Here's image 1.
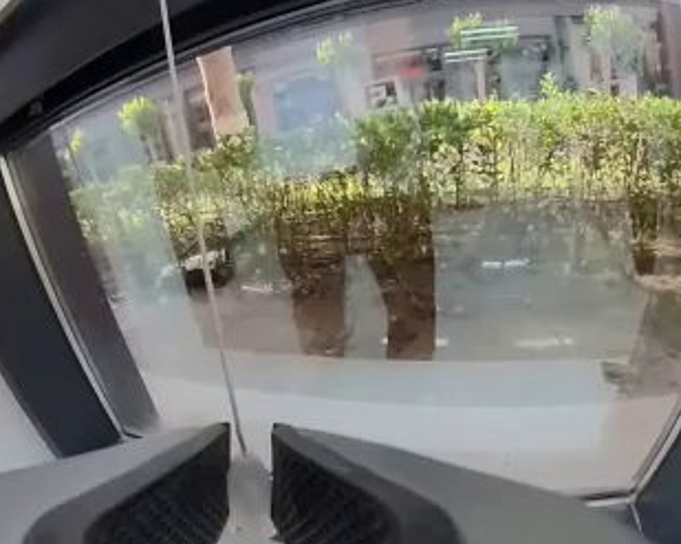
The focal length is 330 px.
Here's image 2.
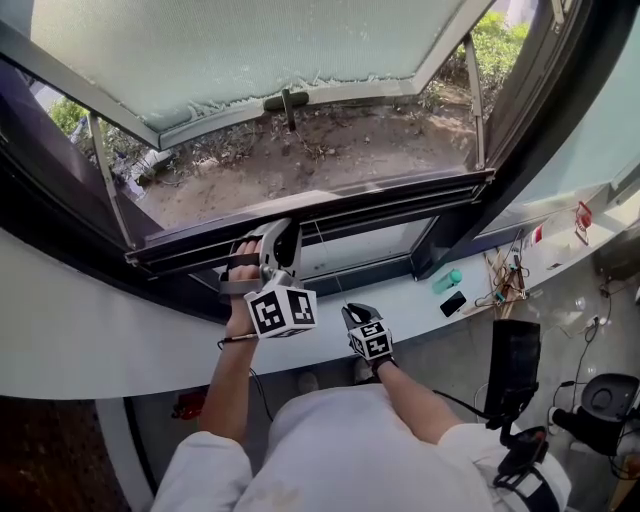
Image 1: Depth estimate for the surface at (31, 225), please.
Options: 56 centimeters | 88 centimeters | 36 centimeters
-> 36 centimeters
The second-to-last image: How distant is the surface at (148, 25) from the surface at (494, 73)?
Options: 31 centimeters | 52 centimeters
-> 31 centimeters
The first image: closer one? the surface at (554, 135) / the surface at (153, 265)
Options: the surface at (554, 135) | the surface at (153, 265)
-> the surface at (554, 135)
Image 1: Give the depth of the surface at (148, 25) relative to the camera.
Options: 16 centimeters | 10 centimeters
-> 16 centimeters
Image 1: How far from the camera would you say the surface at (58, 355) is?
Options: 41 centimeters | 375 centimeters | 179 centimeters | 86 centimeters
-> 41 centimeters
